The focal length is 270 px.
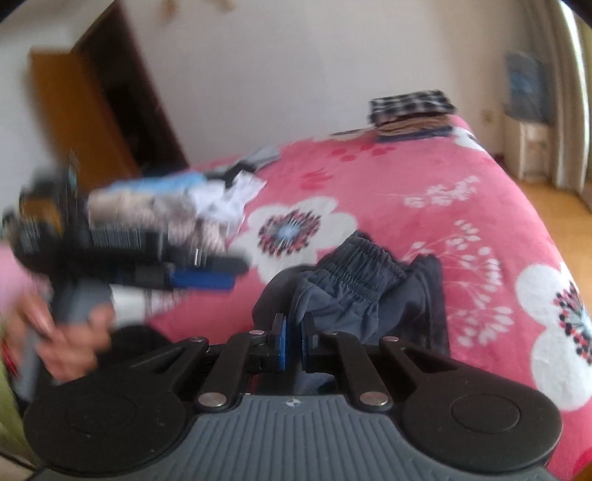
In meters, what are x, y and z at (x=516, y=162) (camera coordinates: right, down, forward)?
(1.263, -0.523, 1.130)

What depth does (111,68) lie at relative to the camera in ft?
5.260

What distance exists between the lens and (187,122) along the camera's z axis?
1.773 m

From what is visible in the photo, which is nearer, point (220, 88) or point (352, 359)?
point (352, 359)

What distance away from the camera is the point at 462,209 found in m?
0.392

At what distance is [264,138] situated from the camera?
1.719m

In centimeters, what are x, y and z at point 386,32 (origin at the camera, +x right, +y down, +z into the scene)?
(49.5, -119.7, 106.5)

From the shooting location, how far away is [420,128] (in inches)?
25.61

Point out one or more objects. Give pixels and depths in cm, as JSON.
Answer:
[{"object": "wooden wardrobe", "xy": [85, 111], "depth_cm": 162.5}, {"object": "pink flowered blanket", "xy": [480, 207], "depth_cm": 38.0}]

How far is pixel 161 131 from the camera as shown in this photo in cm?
197.1

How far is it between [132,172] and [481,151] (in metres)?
2.750

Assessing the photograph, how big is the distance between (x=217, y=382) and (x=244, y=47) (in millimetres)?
1824

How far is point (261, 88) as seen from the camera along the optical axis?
1.490 meters

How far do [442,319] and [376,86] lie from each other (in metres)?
1.501

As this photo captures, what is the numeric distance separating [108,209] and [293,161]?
53.8 centimetres

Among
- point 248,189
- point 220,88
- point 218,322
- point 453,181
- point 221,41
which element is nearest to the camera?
point 218,322

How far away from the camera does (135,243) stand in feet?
0.484

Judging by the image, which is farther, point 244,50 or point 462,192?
point 244,50
